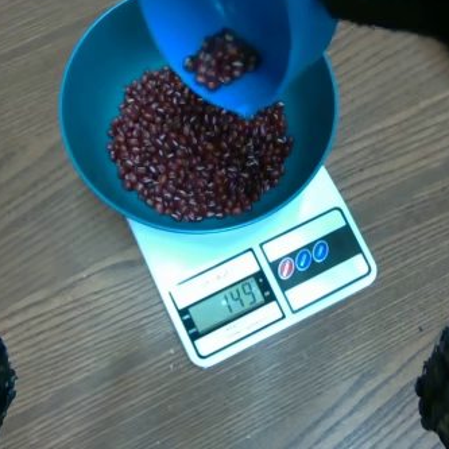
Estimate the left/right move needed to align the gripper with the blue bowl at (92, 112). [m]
left by 0.090 m
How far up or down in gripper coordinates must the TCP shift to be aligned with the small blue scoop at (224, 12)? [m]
up by 0.064 m
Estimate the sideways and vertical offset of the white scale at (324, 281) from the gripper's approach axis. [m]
right by 0.073 m, down by 0.119 m
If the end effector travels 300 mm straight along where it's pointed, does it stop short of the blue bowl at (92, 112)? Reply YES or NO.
NO
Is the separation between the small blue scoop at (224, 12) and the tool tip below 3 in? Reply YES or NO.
NO
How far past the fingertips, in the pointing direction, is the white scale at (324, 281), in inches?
about 7.7 in
